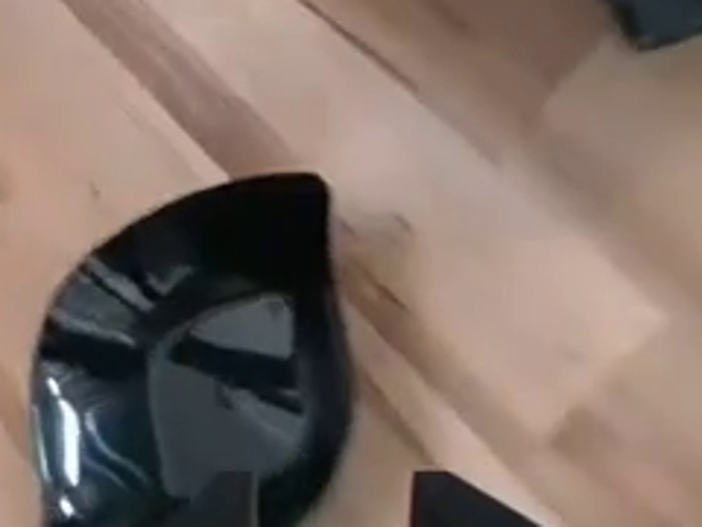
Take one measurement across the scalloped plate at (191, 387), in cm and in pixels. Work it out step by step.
True size ≈ 7.0 cm
Edge pixels: (32, 398), (345, 358)
Size in pixels = √((345 - 32)² + (398 - 358)²) = 316 px
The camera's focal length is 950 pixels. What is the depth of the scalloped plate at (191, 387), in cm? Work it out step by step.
Distance = focal length · true size / size in pixels = 950 · 7.0 / 316 = 21.0 cm
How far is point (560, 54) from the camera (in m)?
0.199
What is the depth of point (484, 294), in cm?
20.2
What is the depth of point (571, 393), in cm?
19.0
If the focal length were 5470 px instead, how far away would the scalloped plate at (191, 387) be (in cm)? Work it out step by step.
Distance = focal length · true size / size in pixels = 5470 · 7.0 / 316 = 121.2 cm
